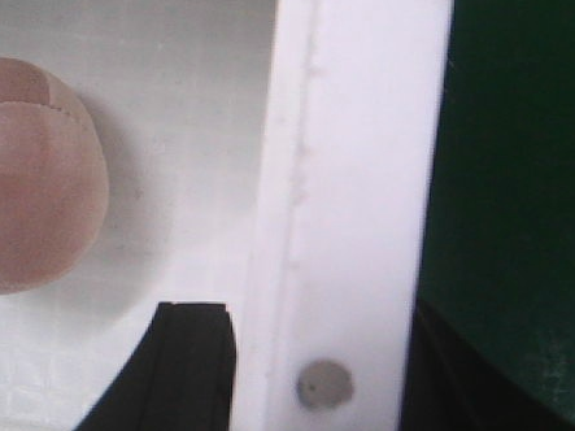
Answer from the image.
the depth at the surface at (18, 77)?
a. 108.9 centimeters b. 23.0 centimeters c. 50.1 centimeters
b. 23.0 centimeters
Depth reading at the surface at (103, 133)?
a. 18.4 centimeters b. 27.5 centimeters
b. 27.5 centimeters
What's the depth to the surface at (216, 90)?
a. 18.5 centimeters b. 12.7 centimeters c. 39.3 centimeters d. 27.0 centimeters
d. 27.0 centimeters
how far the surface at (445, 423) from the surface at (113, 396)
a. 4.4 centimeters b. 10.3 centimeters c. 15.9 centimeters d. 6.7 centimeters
a. 4.4 centimeters
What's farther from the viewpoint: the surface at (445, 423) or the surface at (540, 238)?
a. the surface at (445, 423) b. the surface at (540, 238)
b. the surface at (540, 238)
